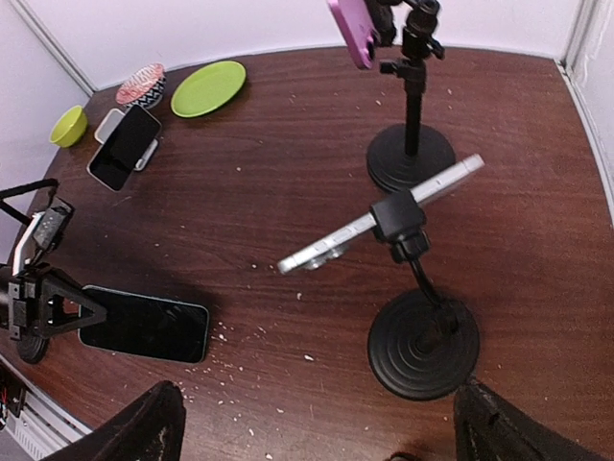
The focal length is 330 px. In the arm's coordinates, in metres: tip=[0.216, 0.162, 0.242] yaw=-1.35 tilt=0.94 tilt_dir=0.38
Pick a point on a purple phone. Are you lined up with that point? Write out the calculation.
Purple phone: at (350, 13)
Where the gripper would land if it went straight down: (369, 395)
Gap right in the image ≈ 0.031 m (measured in the arm's xy plane; from this camera angle, the point appears left of the landing spot)
Gap up in the image ≈ 0.225 m
Image right, in the arm's axes = (cos(yaw), sin(yaw)) = (cos(-1.35), sin(-1.35)) = (0.219, -0.976)
Image up, in the arm's axes = (-sin(yaw), cos(yaw)) = (0.976, 0.219)
Move = gap right × image right + gap up × image up = 0.031 × (0.219, -0.976) + 0.225 × (0.976, 0.219) = (0.226, 0.019) m
Goal = tip + move = (0.216, 0.162) + (0.226, 0.019) = (0.442, 0.181) m
Length of the move = √(0.226² + 0.019²) = 0.227 m
Lined up (within 0.02 m)? 0.227 ≥ 0.02, so no
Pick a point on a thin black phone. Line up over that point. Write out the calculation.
Thin black phone: at (144, 326)
Where the gripper would land if it went straight down: (369, 395)
Gap right in the image ≈ -0.226 m
Gap up in the image ≈ 0.065 m
Image right, in the arm's axes = (cos(yaw), sin(yaw)) = (cos(-1.35), sin(-1.35)) = (0.219, -0.976)
Image up, in the arm's axes = (-sin(yaw), cos(yaw)) = (0.976, 0.219)
Move = gap right × image right + gap up × image up = -0.226 × (0.219, -0.976) + 0.065 × (0.976, 0.219) = (0.014, 0.235) m
Goal = tip + move = (0.216, 0.162) + (0.014, 0.235) = (0.230, 0.397) m
Length of the move = √(0.014² + 0.235²) = 0.235 m
Lined up before the move (within 0.02 m)? 0.235 ≥ 0.02, so no
